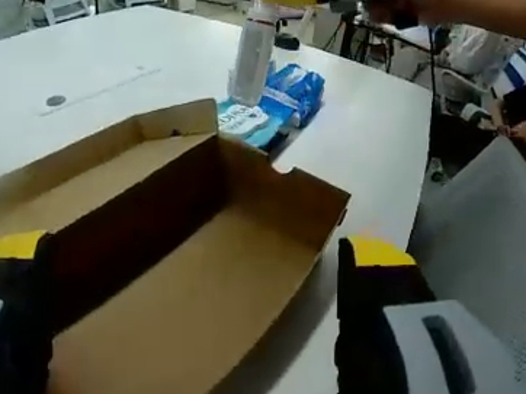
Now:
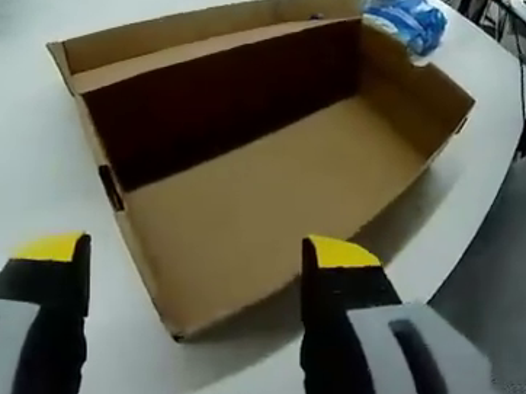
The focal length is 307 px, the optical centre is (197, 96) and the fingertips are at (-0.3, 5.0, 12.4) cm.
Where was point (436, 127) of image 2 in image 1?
[317, 222]
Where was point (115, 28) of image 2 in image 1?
out of view
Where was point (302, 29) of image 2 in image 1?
[163, 164]
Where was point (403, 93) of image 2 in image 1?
[276, 197]
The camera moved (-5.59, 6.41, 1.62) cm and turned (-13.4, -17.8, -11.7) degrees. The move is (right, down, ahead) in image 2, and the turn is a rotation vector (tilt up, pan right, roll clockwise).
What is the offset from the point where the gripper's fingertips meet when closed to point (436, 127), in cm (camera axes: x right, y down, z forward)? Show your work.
In image 1: (317, 222)
Lens distortion: too large to triangulate
Estimated depth ≈ 23.4 cm
Right of the camera ≈ 23.6 cm
Down from the camera ≈ 3.0 cm
From the fingertips = (right, down, depth) − fingertips = (23.6, 3.0, 23.4) − (-0.3, 5.0, 12.4) = (23.9, -2.0, 11.0) cm
Between the fingers? no
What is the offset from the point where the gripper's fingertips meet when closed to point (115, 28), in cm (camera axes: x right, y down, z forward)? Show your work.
In image 1: out of view, so can't triangulate
Estimated depth ≈ 33.4 cm
Right of the camera ≈ -9.3 cm
Down from the camera ≈ -7.8 cm
From the fingertips = (right, down, depth) − fingertips = (-9.3, -7.8, 33.4) − (-0.3, 5.0, 12.4) = (-9.0, -12.8, 21.0) cm
Between the fingers? no
